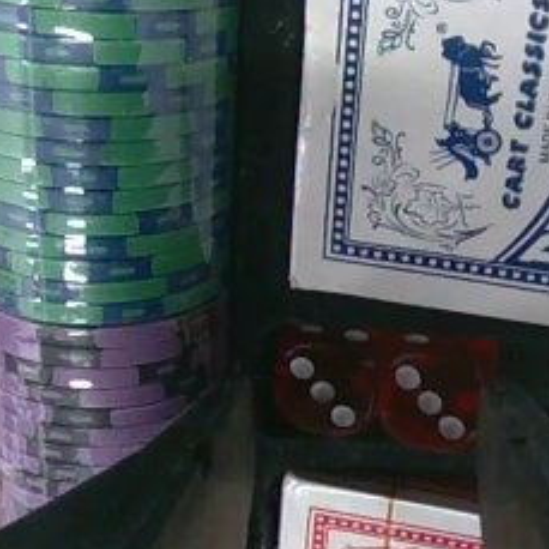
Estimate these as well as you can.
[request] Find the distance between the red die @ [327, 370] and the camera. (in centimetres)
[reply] Somewhere near 15.3 centimetres.
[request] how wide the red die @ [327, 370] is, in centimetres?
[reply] Close to 1.7 centimetres.
